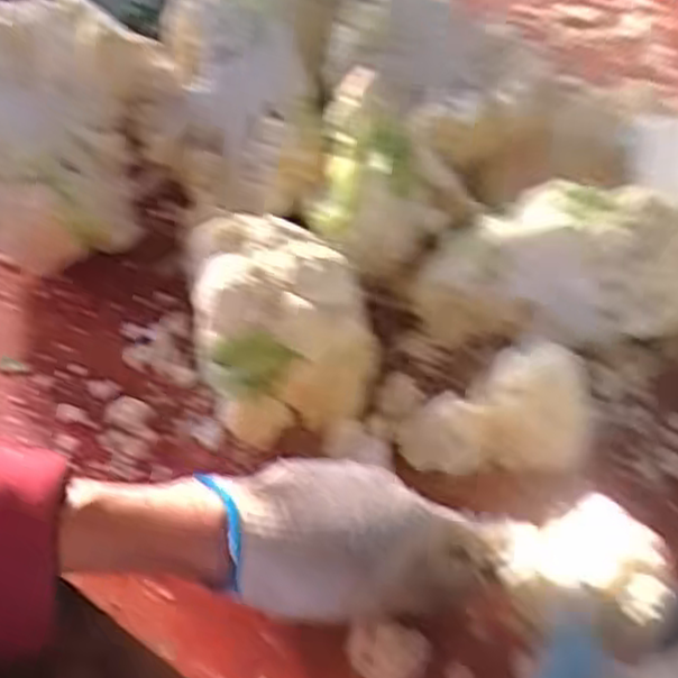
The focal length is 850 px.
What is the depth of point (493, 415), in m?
0.46
